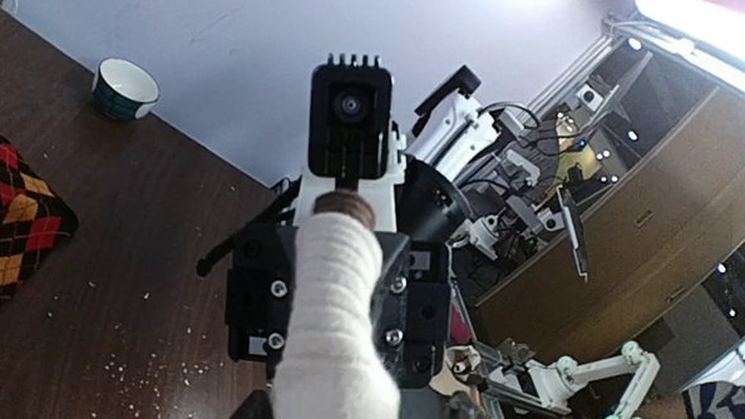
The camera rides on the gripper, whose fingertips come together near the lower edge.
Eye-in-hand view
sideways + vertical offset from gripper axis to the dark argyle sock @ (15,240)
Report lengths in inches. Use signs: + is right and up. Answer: [-14.0, -3.8]
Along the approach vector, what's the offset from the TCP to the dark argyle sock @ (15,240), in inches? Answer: 8.8
